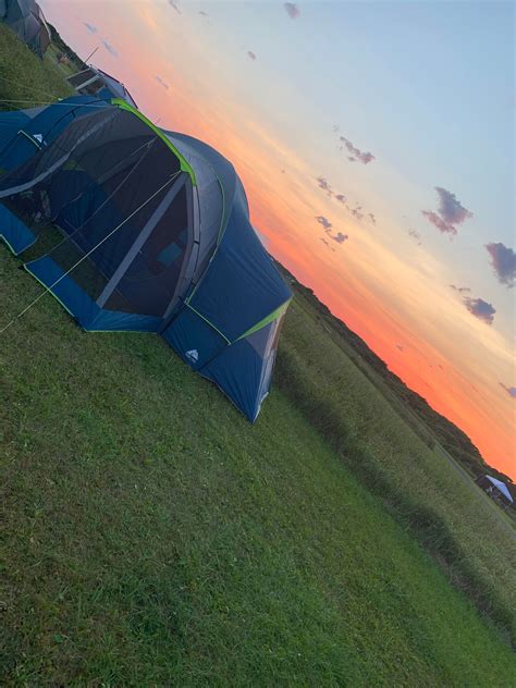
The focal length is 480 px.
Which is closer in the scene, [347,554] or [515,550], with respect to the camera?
[347,554]

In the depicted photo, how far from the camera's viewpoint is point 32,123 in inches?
358

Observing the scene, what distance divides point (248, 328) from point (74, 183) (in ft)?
14.4

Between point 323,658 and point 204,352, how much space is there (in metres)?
5.77

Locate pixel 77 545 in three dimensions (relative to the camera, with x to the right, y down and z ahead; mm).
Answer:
(-1691, 1895, 4500)

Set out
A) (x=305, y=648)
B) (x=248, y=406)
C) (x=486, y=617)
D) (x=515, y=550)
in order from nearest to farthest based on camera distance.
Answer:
(x=305, y=648) → (x=248, y=406) → (x=486, y=617) → (x=515, y=550)

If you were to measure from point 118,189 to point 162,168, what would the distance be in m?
0.98

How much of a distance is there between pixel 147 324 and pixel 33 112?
4.86m

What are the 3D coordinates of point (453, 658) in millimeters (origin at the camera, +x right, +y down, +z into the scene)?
(3772, 6063, 9258)

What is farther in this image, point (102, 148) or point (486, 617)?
point (486, 617)

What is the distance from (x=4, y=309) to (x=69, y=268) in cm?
169

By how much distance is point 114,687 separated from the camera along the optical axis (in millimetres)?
3781

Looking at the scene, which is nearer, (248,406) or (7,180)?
(7,180)

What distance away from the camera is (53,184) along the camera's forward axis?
9.03 meters

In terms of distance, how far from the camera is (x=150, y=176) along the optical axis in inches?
352

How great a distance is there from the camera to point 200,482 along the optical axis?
7129mm

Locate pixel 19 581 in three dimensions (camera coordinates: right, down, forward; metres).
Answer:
(-1.90, 1.89, 3.82)

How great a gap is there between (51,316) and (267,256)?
4.70 m

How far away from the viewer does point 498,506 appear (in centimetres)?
4050

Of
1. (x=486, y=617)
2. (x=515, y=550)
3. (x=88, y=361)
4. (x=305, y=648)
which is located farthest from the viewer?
(x=515, y=550)

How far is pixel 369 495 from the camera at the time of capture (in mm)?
13398

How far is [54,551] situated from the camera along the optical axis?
4270 millimetres

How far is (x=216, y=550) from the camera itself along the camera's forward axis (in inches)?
243
